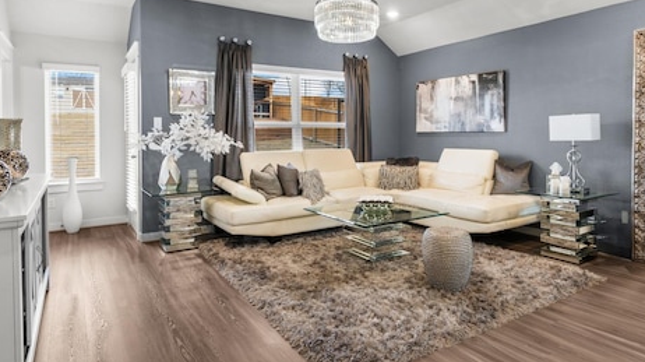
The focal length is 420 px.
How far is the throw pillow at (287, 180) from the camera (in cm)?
491.8
